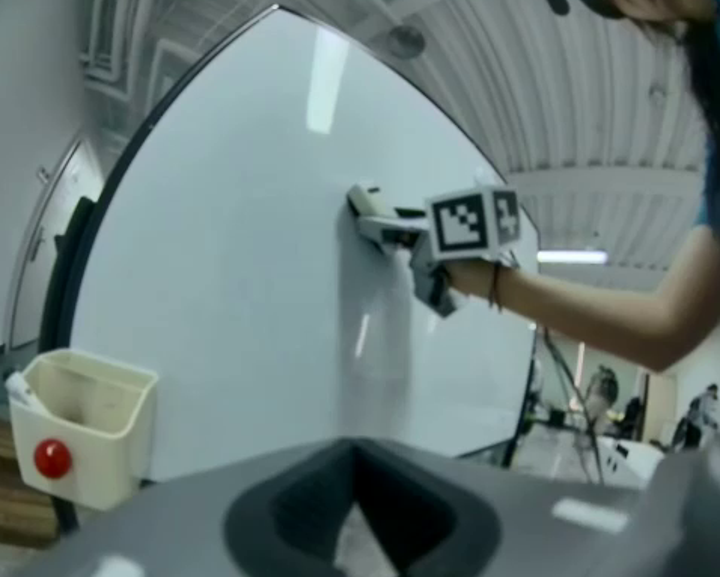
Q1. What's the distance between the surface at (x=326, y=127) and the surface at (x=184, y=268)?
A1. 30.7cm

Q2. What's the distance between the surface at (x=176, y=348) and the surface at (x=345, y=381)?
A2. 22.6cm

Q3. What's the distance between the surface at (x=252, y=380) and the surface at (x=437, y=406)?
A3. 36.5cm

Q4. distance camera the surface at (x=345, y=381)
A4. 31.1cm

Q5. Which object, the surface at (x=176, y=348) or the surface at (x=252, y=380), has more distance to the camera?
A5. the surface at (x=252, y=380)

